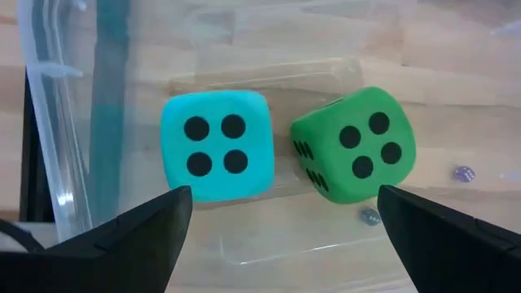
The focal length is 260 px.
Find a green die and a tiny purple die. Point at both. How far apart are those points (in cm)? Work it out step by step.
Green die: pixel (352, 137), depth ≈ 19.8 cm
Tiny purple die: pixel (464, 174), depth ≈ 30.2 cm
Offset across the image ≈ 17.0 cm
Depth offset = 30.2 − 19.8 = 10.4 cm
Distance = √(offset across the image² + depth offset²) = √(17.0² + 10.4²) = 19.9 cm
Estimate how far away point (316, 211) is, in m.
0.284
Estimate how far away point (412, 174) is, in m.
0.295
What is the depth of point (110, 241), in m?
0.062
